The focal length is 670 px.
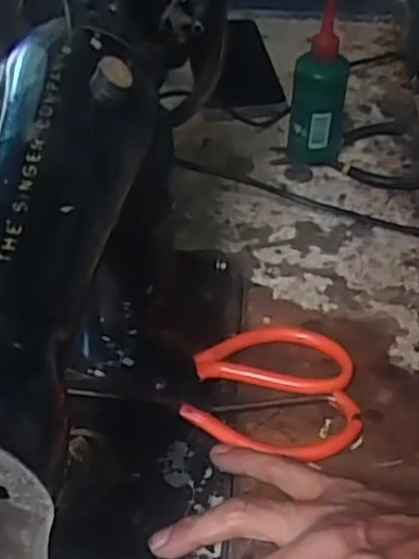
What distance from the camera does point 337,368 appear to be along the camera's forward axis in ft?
1.392

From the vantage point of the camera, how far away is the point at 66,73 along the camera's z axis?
1.014 ft

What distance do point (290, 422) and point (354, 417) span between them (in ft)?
0.125

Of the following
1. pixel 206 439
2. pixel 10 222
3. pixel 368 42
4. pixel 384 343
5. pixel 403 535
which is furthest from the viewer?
pixel 368 42

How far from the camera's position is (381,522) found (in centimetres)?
29.3

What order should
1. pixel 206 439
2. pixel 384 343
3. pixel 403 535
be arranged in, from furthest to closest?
pixel 384 343, pixel 206 439, pixel 403 535

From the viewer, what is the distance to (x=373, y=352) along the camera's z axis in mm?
437

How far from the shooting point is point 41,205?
0.266 m

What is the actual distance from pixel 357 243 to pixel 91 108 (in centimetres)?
26.9

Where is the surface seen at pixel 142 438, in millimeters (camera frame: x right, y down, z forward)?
(-40, 94, 384)

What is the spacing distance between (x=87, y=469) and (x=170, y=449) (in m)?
0.049

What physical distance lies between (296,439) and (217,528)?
0.302 feet

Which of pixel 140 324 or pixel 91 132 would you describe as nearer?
pixel 91 132

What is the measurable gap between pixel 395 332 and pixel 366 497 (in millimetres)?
160

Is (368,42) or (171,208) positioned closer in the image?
(171,208)

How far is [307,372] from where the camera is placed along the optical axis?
1.402 ft

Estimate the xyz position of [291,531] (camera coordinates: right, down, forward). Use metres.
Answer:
(0.039, 0.120, 0.304)

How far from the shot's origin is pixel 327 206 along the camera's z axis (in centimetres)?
53.7

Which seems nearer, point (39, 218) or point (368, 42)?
point (39, 218)

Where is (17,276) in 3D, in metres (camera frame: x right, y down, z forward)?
(-0.068, 0.000, 0.243)

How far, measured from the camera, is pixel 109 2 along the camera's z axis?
37.8cm

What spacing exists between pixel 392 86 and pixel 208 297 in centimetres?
34.2

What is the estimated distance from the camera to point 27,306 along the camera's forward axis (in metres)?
0.237
